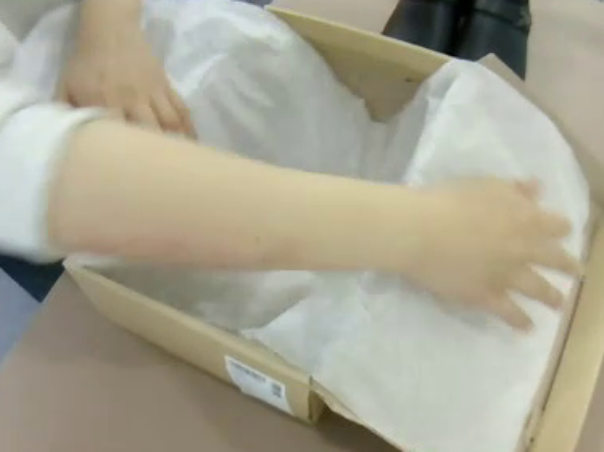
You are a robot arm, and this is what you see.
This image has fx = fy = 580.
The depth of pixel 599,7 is 0.755 meters.
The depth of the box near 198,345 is 0.406 meters.
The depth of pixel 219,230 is 0.330 meters.
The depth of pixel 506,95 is 0.467 meters.
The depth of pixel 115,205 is 0.317 meters.
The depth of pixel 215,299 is 0.512 meters.
